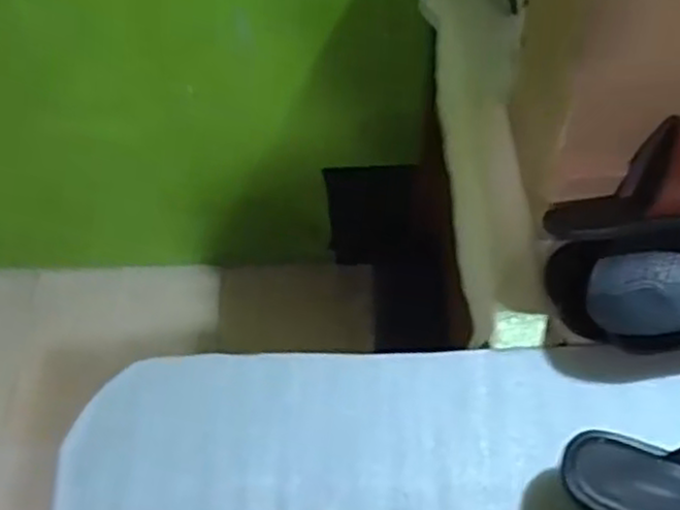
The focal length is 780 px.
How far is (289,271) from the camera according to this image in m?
1.778

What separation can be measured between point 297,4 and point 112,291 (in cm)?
90.2

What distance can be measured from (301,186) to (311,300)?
33.4cm

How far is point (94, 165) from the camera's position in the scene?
2024 mm

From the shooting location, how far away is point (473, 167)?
0.931 metres

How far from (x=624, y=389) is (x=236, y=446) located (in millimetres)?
392

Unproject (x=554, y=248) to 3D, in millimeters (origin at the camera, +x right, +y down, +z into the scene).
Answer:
(243, -7, 869)

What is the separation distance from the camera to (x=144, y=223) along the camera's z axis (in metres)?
2.137

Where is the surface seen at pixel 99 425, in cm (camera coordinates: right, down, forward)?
(-21.7, 15.6, 71.3)

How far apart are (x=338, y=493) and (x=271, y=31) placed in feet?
2.796

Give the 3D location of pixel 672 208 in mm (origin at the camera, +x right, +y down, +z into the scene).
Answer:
(311, -43, 714)

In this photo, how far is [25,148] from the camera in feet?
6.461

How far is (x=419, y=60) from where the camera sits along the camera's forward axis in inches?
50.40

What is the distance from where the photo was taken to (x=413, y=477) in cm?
70.5

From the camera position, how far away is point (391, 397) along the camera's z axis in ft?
2.460

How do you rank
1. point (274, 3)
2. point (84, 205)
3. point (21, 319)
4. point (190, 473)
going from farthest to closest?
point (84, 205), point (21, 319), point (274, 3), point (190, 473)

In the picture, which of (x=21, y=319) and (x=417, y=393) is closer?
(x=417, y=393)

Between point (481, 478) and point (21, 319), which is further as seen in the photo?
point (21, 319)

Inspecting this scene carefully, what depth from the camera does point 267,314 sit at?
1.797 meters

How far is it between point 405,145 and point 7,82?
3.224 feet

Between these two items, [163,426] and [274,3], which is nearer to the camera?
[163,426]

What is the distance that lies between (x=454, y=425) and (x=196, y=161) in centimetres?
98.0

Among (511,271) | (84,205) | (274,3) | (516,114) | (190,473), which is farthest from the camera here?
(84,205)
